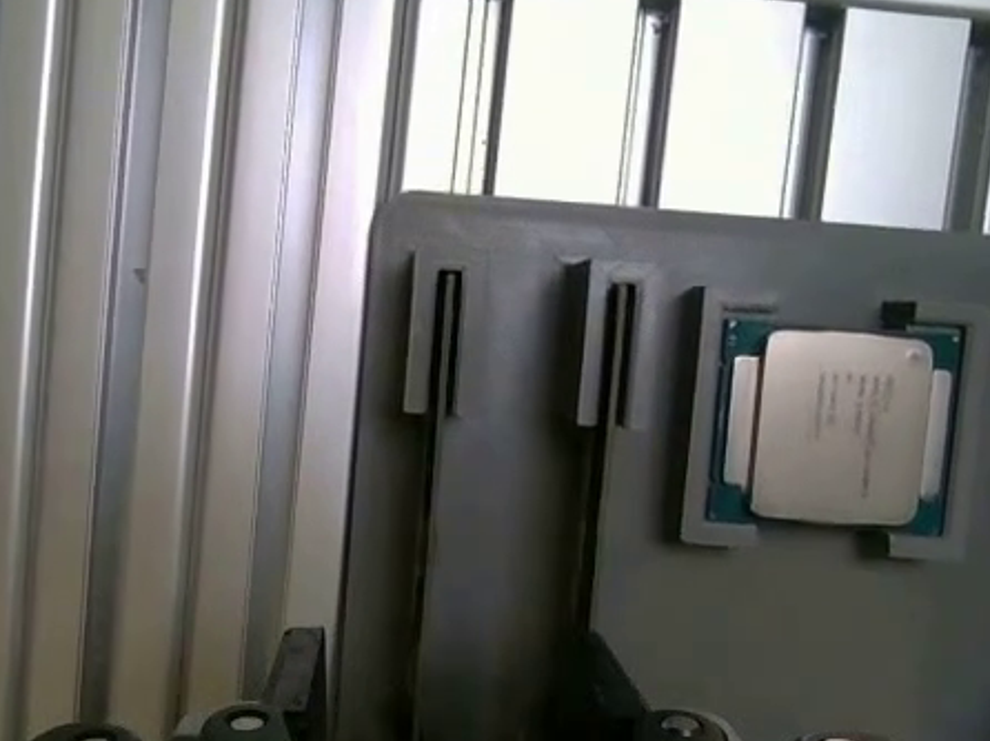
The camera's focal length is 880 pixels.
<question>I'm curious how wide the processor chip located at column 844, row 398 is. Give it in cm.</question>
<answer>4.1 centimetres</answer>
<question>Distance of the processor chip located at column 844, row 398 from the lens? Give it in cm.</question>
<answer>19.0 centimetres</answer>
